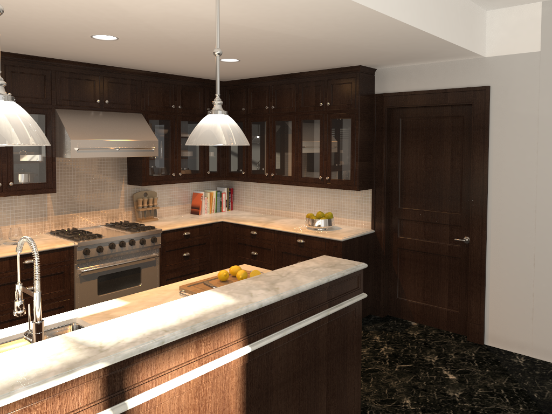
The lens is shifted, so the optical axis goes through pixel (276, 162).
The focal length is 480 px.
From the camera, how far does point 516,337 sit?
163 inches

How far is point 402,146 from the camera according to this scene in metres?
4.89

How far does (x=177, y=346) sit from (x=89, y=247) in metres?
2.85

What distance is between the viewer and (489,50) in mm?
4221

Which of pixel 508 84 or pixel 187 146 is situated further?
pixel 187 146

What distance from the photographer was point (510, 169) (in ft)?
13.6

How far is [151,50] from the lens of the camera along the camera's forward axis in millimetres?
4002

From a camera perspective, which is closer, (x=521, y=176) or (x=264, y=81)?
(x=521, y=176)

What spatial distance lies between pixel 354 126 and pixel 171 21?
234 cm

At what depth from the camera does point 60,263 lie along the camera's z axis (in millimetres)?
4219

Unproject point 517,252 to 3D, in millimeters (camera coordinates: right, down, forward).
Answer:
(2090, 782, 4114)

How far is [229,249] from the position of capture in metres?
5.61

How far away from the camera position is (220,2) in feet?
8.59

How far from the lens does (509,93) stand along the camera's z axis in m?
4.12

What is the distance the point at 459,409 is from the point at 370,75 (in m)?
3.07

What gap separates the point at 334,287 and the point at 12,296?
284cm

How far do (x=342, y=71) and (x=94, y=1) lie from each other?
2817 mm

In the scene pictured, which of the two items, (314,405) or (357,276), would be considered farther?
(357,276)

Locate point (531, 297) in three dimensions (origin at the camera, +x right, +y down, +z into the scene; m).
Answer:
(2.18, 1.16, 4.06)

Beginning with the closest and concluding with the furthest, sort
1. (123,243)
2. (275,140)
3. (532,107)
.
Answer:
(532,107), (123,243), (275,140)

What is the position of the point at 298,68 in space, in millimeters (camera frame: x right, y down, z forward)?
(237, -971, 4923)

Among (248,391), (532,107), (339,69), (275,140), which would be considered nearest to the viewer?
(248,391)

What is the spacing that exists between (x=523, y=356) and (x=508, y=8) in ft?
9.81
